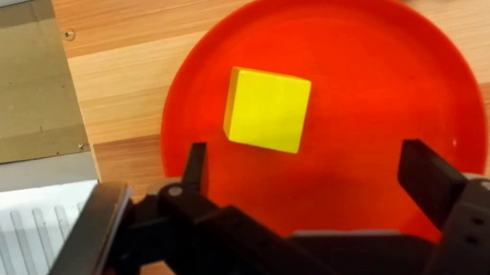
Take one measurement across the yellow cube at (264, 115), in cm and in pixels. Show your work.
True size ≈ 4.1 cm
Opposite edges: (259, 147), (272, 72)
Size in the image = √((272 - 259)² + (147 - 72)²) = 76 px
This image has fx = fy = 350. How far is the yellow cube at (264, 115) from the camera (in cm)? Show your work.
Depth = focal length × true size / size in the image = 350 × 4.1 / 76 = 18.9 cm
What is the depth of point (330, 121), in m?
0.22
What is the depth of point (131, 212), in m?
0.11
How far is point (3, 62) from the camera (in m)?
0.34
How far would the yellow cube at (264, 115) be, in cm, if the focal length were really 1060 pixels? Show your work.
Depth = focal length × true size / size in the image = 1060 × 4.1 / 76 = 57.2 cm
